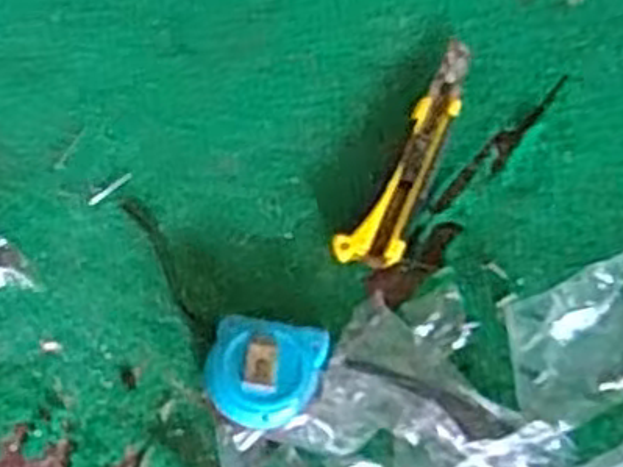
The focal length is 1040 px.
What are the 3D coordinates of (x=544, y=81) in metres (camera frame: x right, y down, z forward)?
(0.157, -0.101, 0.747)

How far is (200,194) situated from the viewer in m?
0.695

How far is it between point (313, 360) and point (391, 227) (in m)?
0.108

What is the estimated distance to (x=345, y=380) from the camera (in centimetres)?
63.9

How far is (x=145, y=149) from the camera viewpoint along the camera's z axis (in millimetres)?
700

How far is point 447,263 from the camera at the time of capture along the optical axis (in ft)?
2.276

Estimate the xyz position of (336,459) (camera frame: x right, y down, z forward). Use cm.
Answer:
(1.6, 13.9, 63.1)

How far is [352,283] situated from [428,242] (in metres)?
0.059

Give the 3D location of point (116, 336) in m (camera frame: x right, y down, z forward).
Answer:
(-0.125, 0.066, 0.655)

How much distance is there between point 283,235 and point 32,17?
235mm

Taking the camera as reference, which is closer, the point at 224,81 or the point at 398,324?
the point at 398,324

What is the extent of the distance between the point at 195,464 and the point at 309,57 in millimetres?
293

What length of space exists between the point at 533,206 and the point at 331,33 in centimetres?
18.2

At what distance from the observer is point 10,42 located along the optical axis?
2.349 feet

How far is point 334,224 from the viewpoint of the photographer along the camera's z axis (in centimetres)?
68.7

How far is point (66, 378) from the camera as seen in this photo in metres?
0.642

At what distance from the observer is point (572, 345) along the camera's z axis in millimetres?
672

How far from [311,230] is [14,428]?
0.756 ft

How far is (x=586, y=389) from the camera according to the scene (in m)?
0.671
